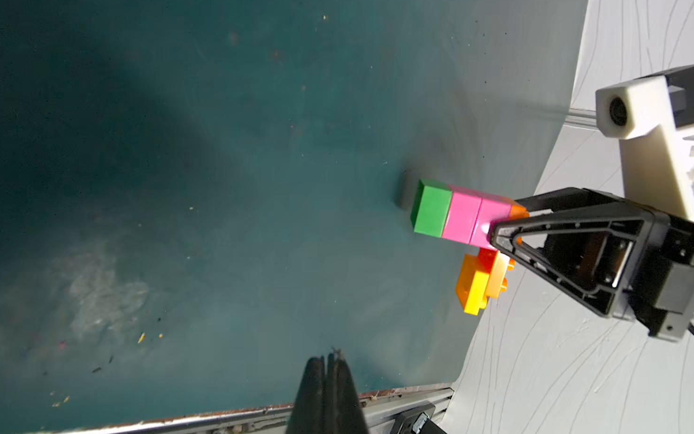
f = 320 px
- Locate a yellow brick with one point.
- (474, 293)
